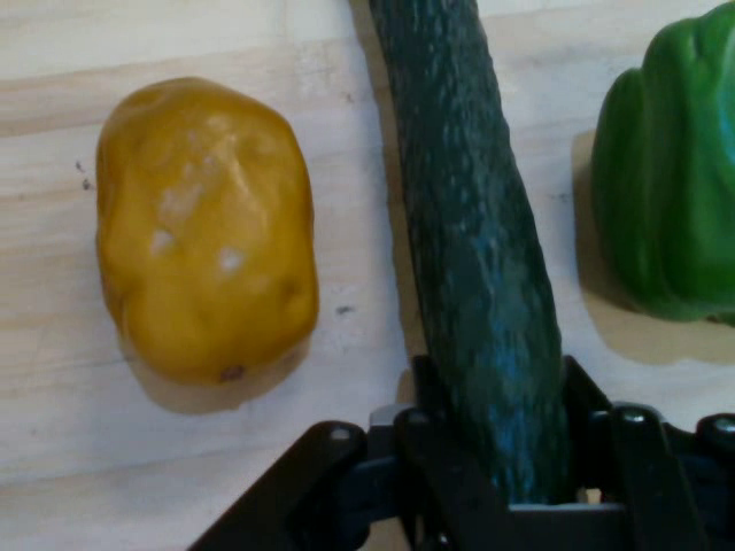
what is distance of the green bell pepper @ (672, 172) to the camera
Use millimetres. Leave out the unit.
180
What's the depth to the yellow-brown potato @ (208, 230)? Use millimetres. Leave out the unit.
173
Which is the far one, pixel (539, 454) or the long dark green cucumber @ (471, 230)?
long dark green cucumber @ (471, 230)
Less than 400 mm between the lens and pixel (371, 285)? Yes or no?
Yes.
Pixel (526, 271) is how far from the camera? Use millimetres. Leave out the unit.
171
